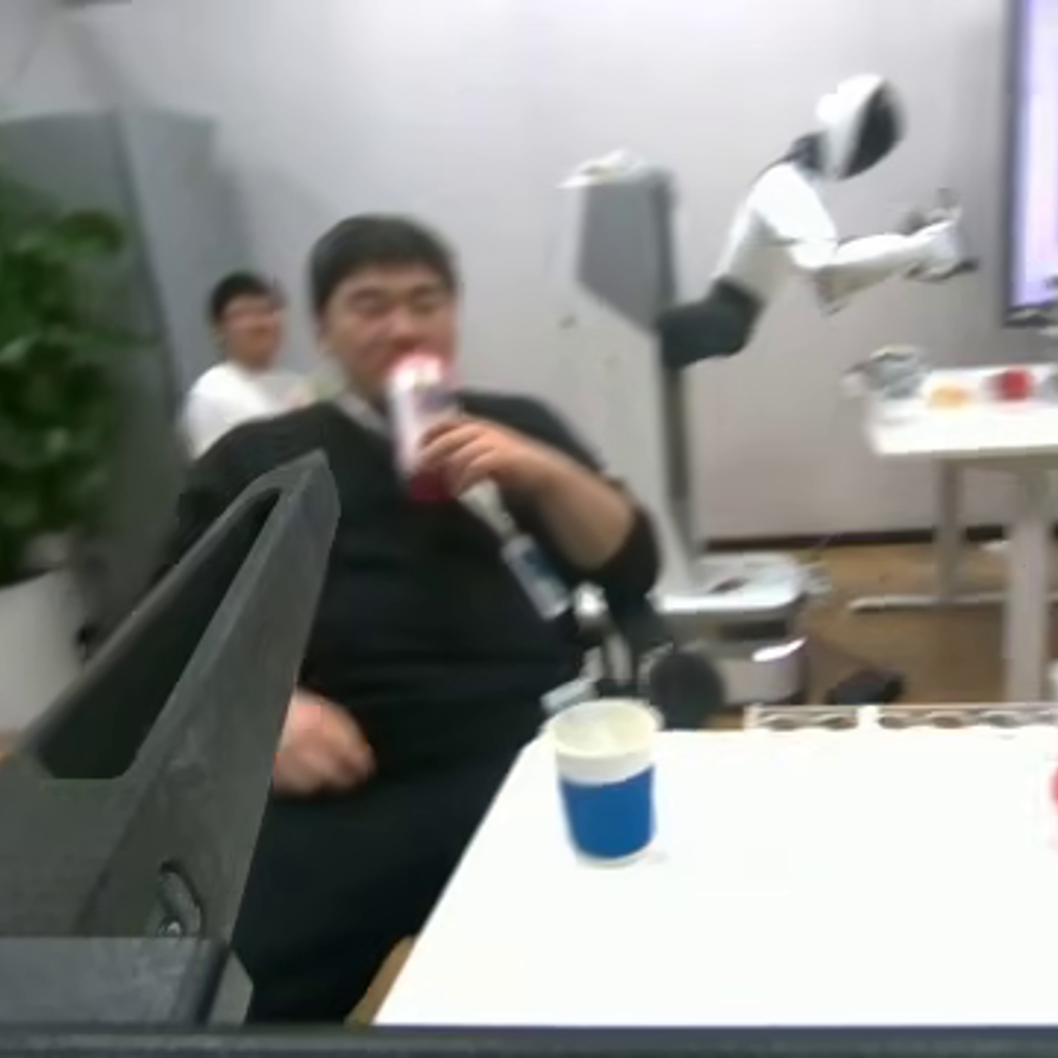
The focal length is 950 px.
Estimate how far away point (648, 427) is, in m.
2.246
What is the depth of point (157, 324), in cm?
304.6
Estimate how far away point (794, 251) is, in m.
1.884
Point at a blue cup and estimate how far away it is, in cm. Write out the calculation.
Pixel: (601, 733)
Endpoints: (603, 700), (603, 859)
Apparent size = 859 - 700 = 159 px
True size ≈ 10.5 cm
Depth = focal length · true size / apparent size = 950 · 10.5 / 159 = 62.7 cm
